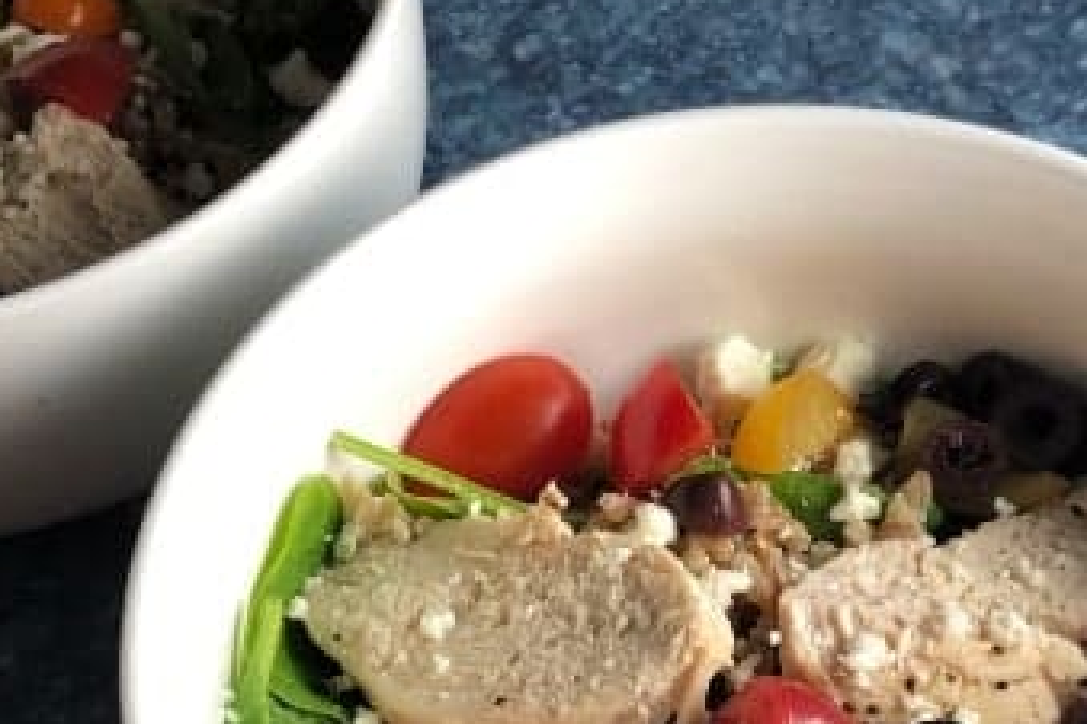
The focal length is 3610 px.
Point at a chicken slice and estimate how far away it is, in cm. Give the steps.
Pixel: (521, 642)
Opposite edges: (306, 623), (729, 658)
Apparent span = √((729 − 306)² + (658 − 623)²) = 424 px
Actual span ≈ 5.5 cm
Depth = focal length × actual span ÷ apparent span = 3610 × 5.5 ÷ 424 = 46.8 cm
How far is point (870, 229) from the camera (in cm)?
49.6
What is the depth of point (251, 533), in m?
0.467
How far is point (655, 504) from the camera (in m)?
0.488
